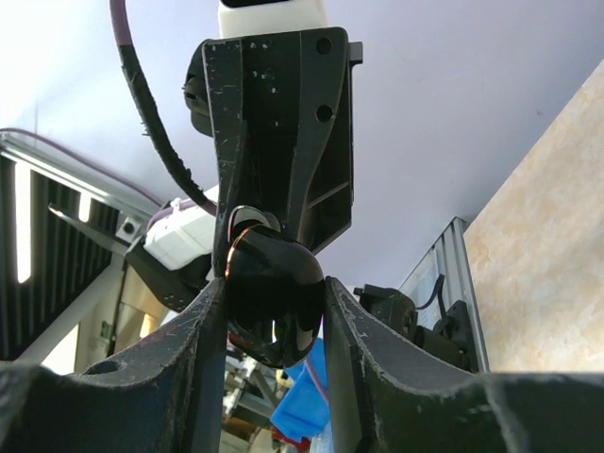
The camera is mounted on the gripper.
Looking at point [343, 51] and the case located at [273, 268], the camera sits closer to the case located at [273, 268].
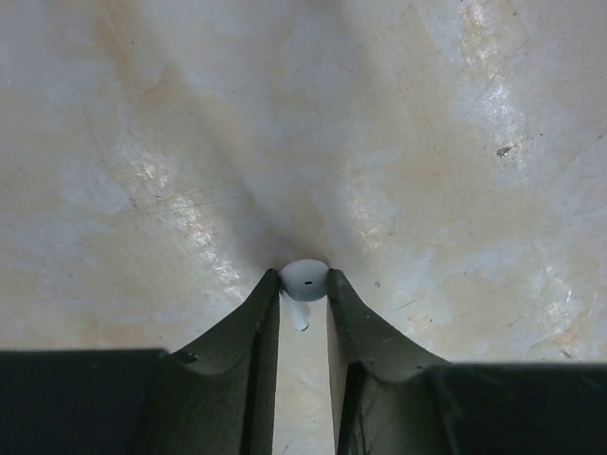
Looking at point [433, 21] and the white earbud located at [303, 277], the camera sits closer to point [433, 21].
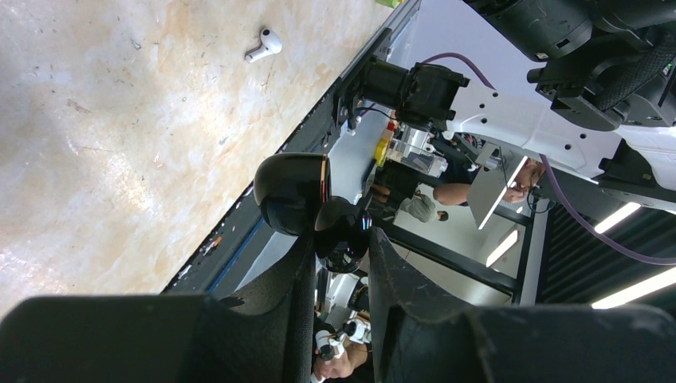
Looking at the glossy black charging case located at [291, 190] and point [224, 206], the camera sits closer to the glossy black charging case located at [291, 190].
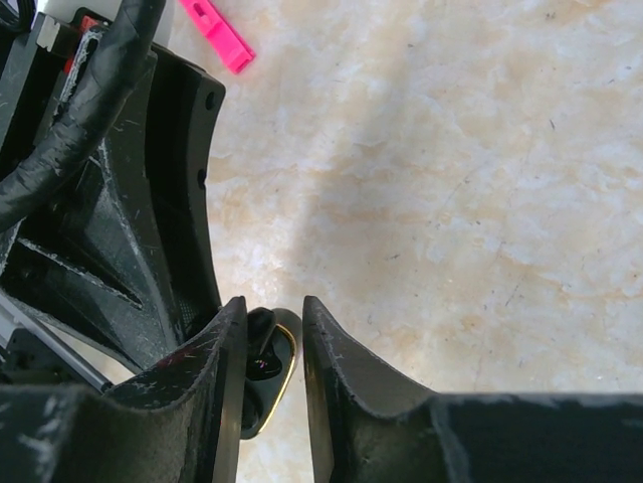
Looking at the black earbud located at [265, 364] and point [307, 260], the camera sits closer to the black earbud located at [265, 364].
